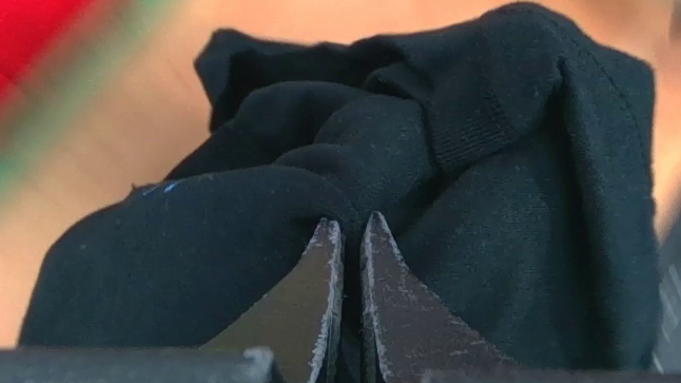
The spot at (53, 0) or the spot at (138, 155), which one's closer? -> the spot at (53, 0)
Compute the norm of the vector from the spot at (53, 0) to the spot at (129, 101). -> 11.8 cm
Which would the camera see as farther away: the spot at (148, 44) or the spot at (477, 307)? -> the spot at (148, 44)
Range to the spot at (129, 101)? -> 52.1 cm
I want to know how far the spot at (83, 202) is from the camera. -> 50.1 cm
